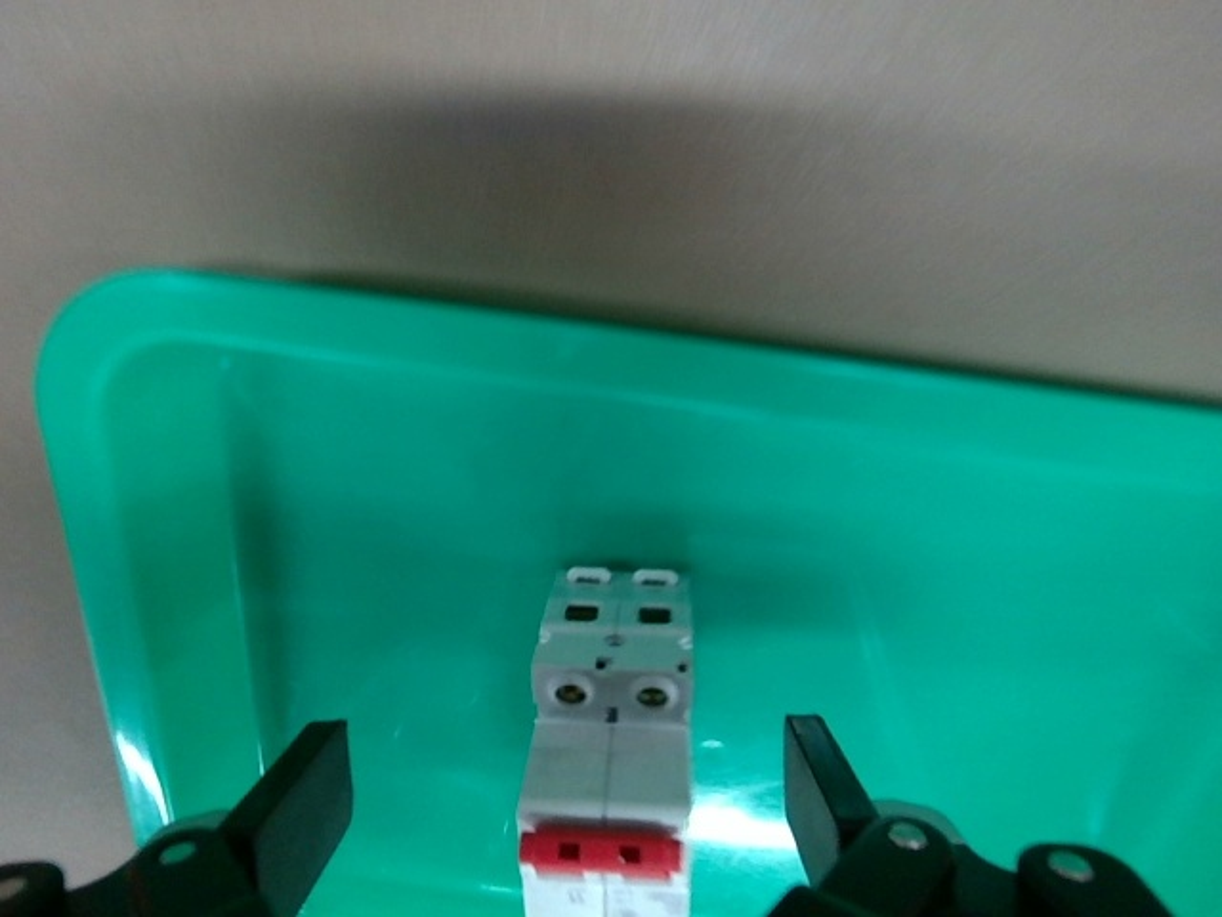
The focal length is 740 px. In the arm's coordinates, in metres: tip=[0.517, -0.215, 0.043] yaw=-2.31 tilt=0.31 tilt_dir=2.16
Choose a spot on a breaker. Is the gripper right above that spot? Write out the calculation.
Breaker: at (604, 807)
Spot straight below the gripper: (567, 730)
Error right in the image ≈ 0.010 m
Error up in the image ≈ 0.000 m
Image right, in the arm's axes = (cos(yaw), sin(yaw)) = (cos(-2.31), sin(-2.31)) = (-0.674, -0.739)
Image up, in the arm's axes = (-sin(yaw), cos(yaw)) = (0.739, -0.674)
Move = error right × image right + error up × image up = 0.010 × (-0.674, -0.739) + 0.000 × (0.739, -0.674) = (-0.007, -0.007) m
Target = tip + move = (0.517, -0.215) + (-0.007, -0.007) = (0.510, -0.222) m
Distance to move = √((-0.007)² + (-0.007)²) = 0.010 m
Lined up (within 0.02 m)? 0.010 < 0.02, so yes
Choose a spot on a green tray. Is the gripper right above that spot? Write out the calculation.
Green tray: at (329, 491)
Spot straight below the gripper: (567, 730)
Error right in the image ≈ -0.068 m
Error up in the image ≈ 0.036 m
Image right, in the arm's axes = (cos(yaw), sin(yaw)) = (cos(-2.31), sin(-2.31)) = (-0.674, -0.739)
Image up, in the arm's axes = (-sin(yaw), cos(yaw)) = (0.739, -0.674)
Move = error right × image right + error up × image up = -0.068 × (-0.674, -0.739) + 0.036 × (0.739, -0.674) = (0.072, 0.026) m
Target = tip + move = (0.517, -0.215) + (0.072, 0.026) = (0.589, -0.189) m
Distance to move = √(0.072² + 0.026²) = 0.077 m
Lined up (within 0.02 m)? 0.077 ≥ 0.02, so no
